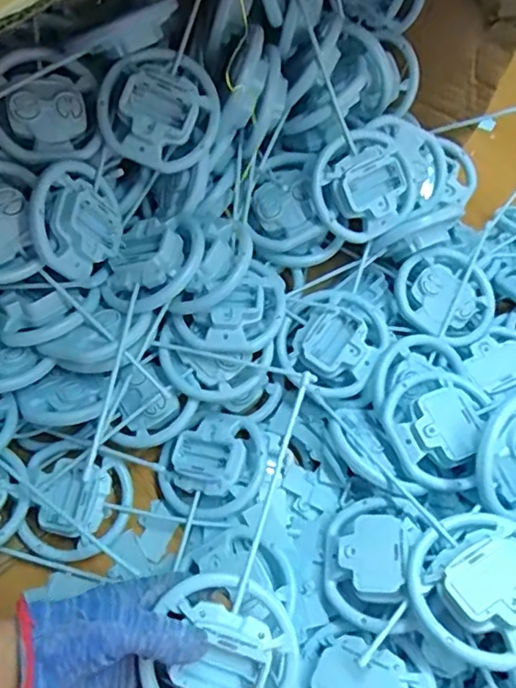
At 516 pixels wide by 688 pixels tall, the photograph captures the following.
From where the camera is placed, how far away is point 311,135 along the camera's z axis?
61.7 centimetres

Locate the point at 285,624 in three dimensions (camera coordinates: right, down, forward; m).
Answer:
(0.018, 0.191, 0.386)

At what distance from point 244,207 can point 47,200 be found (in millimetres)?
204

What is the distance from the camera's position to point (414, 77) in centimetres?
67.2

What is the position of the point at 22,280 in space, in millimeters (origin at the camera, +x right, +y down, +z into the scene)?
(-200, -53, 472)

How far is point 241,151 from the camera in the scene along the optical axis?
0.583 metres

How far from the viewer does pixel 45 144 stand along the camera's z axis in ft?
1.636

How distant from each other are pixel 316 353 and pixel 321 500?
0.136 metres

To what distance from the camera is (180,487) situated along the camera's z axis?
1.697ft

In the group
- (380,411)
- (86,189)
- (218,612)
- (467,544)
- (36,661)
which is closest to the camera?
(36,661)

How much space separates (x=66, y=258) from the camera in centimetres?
46.4

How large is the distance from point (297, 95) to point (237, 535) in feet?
1.391

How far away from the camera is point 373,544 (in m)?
0.453

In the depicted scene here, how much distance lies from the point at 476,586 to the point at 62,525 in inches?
13.02

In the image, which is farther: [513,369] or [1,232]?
[513,369]

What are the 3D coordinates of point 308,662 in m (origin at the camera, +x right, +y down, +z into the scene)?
(0.039, 0.249, 0.444)

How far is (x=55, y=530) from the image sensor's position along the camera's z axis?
483 millimetres

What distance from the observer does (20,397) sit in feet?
1.599

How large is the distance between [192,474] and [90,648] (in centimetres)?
19.3

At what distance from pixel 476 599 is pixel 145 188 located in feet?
1.468

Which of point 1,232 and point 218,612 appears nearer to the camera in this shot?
point 218,612

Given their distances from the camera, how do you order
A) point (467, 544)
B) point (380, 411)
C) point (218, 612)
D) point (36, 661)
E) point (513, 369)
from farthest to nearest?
point (513, 369), point (380, 411), point (467, 544), point (218, 612), point (36, 661)

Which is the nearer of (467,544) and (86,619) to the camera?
(86,619)
